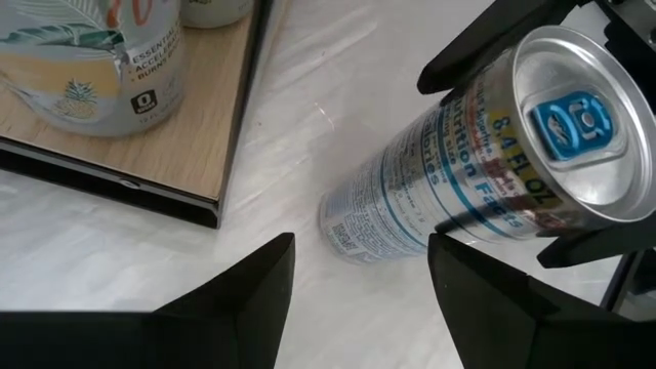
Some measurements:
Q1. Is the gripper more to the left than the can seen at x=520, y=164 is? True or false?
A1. true

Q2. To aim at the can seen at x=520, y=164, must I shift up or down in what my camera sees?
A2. up

